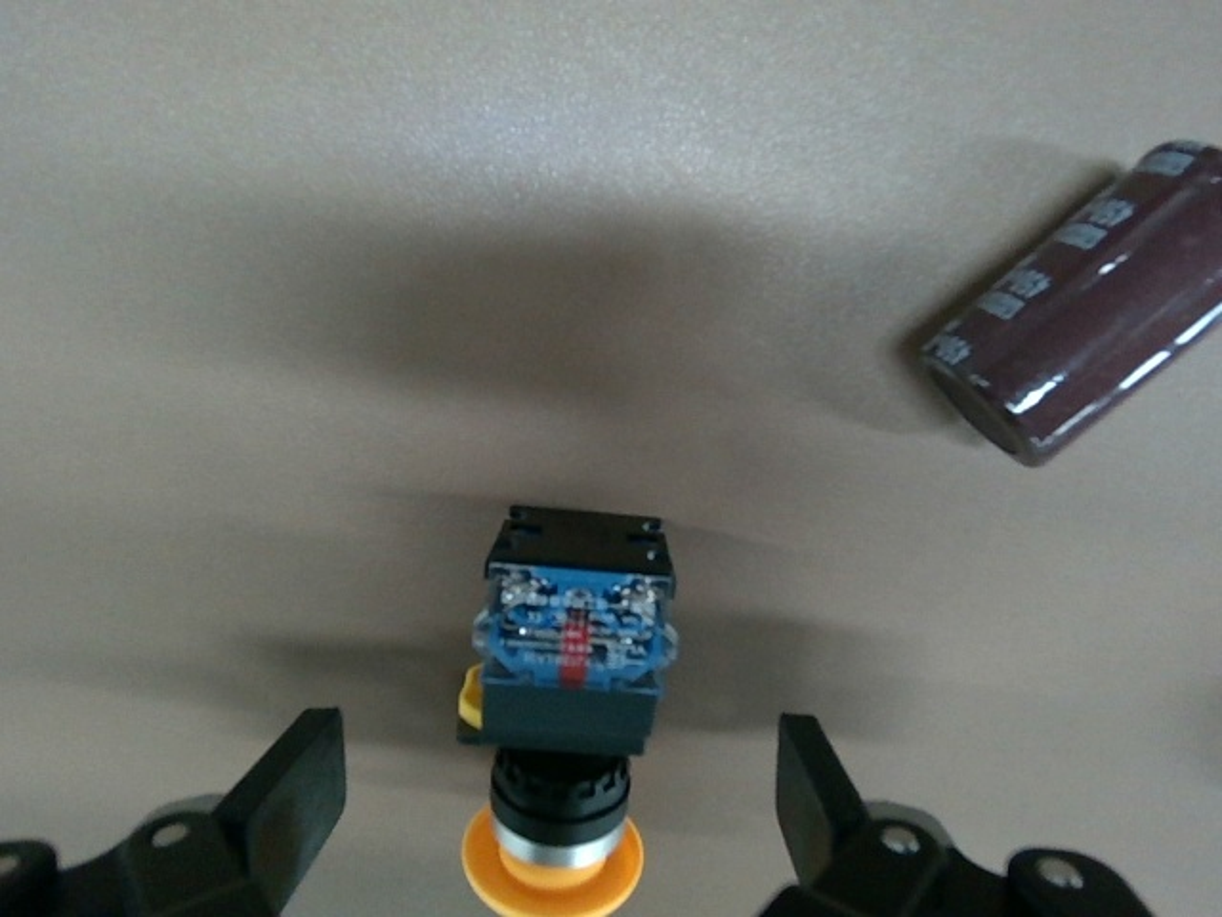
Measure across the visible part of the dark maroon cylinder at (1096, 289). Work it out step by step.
Physical span ≈ 2.9 cm
Opposite edges: (1052, 233), (1160, 369)
Apparent span = √((1160 - 1052)² + (369 - 233)²) = 174 px
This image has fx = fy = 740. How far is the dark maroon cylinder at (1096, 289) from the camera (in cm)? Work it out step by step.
Distance from the camera = focal length × physical span / apparent span = 740 × 2.9 / 174 = 12.3 cm
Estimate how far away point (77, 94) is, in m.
0.131
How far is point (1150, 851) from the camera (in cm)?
18.5
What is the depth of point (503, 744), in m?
0.140
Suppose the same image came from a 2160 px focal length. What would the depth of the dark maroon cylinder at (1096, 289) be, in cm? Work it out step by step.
Distance from the camera = focal length × physical span / apparent span = 2160 × 2.9 / 174 = 36.0 cm
